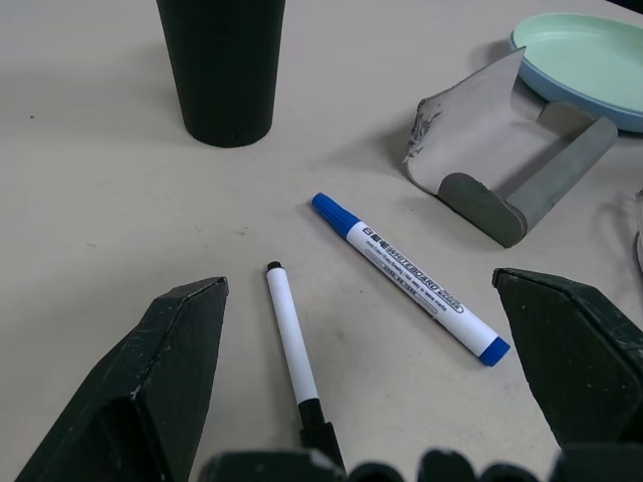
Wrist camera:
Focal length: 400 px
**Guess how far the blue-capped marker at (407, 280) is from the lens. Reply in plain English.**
Along the camera's viewing axis, the blue-capped marker at (407, 280) is 173 millimeters out.

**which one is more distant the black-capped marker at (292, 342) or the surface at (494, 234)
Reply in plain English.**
When the black-capped marker at (292, 342) and the surface at (494, 234) are compared by camera distance, the farther is the surface at (494, 234).

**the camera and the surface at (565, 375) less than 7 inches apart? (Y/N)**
Y

